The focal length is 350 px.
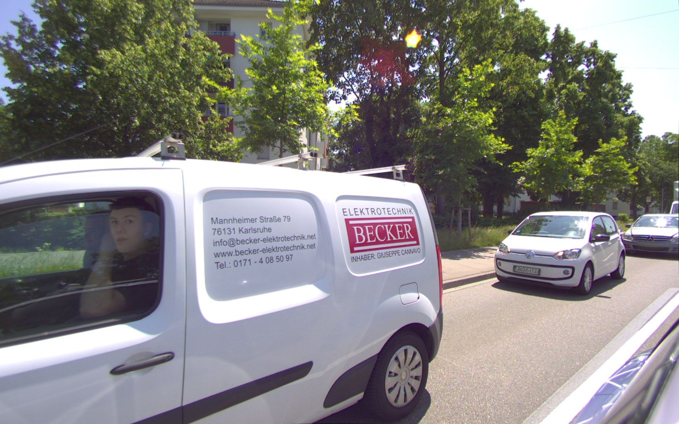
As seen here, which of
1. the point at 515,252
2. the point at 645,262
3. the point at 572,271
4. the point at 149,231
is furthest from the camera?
the point at 645,262

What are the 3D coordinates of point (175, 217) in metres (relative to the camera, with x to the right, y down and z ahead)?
(-0.74, 0.04, 1.63)

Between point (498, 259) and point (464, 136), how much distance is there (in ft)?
22.3

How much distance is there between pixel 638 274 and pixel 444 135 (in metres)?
7.24

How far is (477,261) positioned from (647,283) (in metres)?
3.31

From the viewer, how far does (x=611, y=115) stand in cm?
3176

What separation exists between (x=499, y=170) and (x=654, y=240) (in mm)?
13722

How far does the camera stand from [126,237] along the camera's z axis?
172cm

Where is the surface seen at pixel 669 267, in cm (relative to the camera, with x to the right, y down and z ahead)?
(870, 149, 912)

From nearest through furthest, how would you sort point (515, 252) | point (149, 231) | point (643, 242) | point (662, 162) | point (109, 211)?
point (109, 211) → point (149, 231) → point (515, 252) → point (643, 242) → point (662, 162)

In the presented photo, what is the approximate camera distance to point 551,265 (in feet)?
21.0

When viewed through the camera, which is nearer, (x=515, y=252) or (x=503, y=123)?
(x=515, y=252)

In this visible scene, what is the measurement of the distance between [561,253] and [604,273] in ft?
2.68

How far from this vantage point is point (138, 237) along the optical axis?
1732 mm

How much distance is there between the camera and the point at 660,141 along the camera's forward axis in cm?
4850

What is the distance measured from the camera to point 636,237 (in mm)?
12043

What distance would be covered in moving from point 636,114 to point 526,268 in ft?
114

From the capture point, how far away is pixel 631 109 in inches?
1363

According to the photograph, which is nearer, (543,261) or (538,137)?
(543,261)

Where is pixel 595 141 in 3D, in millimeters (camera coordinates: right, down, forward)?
(23800, -5820, 32047)

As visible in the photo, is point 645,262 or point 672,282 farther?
point 645,262

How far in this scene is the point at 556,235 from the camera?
675 cm

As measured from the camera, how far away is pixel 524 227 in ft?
25.2
